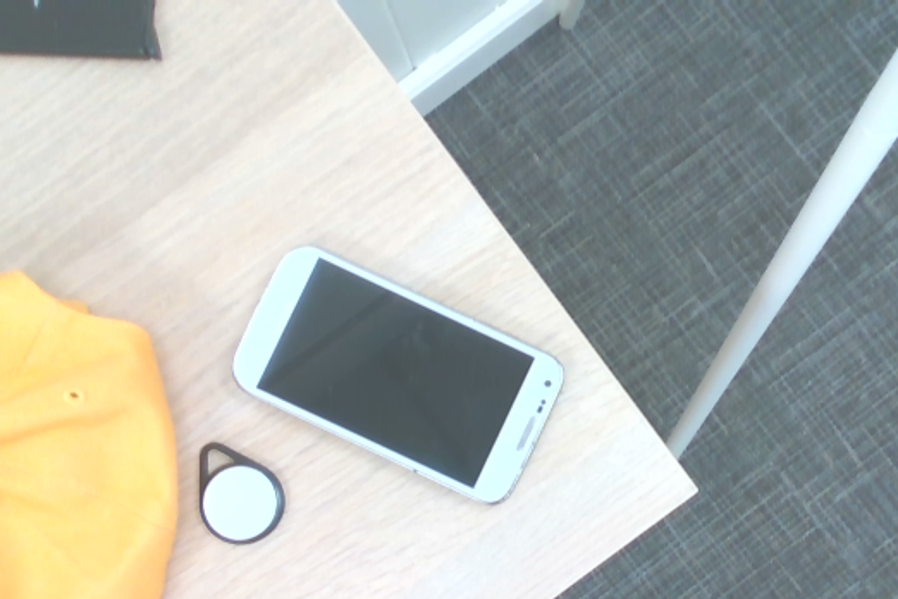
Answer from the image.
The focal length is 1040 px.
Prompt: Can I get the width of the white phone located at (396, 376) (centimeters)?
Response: Somewhere near 7 centimeters.

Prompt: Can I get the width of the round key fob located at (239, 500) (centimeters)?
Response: Somewhere near 3 centimeters.

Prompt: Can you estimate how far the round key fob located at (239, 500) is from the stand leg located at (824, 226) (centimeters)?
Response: Straight line: 34 centimeters.

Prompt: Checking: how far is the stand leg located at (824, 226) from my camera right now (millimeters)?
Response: Its depth is about 580 millimeters.

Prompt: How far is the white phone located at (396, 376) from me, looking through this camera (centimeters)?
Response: The depth is 44 centimeters.

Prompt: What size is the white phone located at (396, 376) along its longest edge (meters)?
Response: Somewhere around 0.13 meters.

